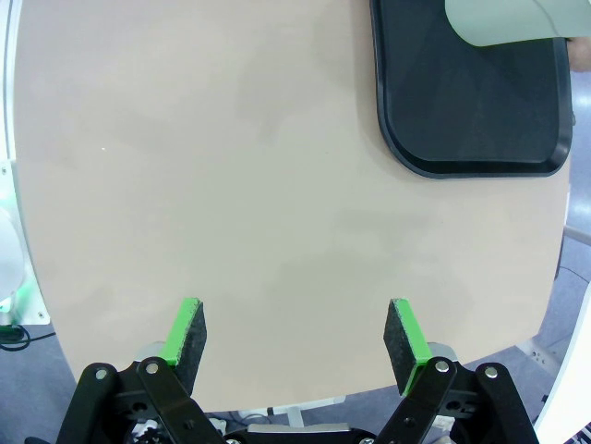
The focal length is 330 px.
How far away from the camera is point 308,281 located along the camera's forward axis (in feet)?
0.99

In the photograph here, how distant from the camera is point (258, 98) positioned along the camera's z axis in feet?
0.82

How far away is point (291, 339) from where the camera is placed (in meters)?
0.32

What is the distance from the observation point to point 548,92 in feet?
0.91

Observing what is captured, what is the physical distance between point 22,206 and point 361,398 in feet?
5.16

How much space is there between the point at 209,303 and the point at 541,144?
38.8 centimetres

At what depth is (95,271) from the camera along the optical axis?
0.27 meters

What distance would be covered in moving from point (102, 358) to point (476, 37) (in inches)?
18.97

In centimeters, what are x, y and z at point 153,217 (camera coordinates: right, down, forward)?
(-12.0, -1.0, 26.3)

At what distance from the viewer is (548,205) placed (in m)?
0.32

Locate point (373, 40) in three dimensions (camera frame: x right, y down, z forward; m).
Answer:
(0.065, -0.161, 0.248)

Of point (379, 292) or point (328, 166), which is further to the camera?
point (379, 292)

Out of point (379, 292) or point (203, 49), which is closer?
point (203, 49)

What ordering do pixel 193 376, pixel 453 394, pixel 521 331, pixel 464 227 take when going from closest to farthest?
pixel 453 394
pixel 193 376
pixel 464 227
pixel 521 331

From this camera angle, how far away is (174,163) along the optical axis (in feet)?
0.83

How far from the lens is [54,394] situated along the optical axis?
125.0 cm

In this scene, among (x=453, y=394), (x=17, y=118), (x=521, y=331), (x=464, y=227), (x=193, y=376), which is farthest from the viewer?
(x=521, y=331)

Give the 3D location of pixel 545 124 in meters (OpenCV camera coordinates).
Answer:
(0.279, -0.118, 0.287)

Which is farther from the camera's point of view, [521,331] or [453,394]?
[521,331]

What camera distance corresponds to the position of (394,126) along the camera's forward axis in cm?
26.5

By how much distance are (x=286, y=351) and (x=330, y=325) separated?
0.169 ft

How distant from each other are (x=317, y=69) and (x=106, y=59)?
17.7cm

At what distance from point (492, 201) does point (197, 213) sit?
29.0 cm
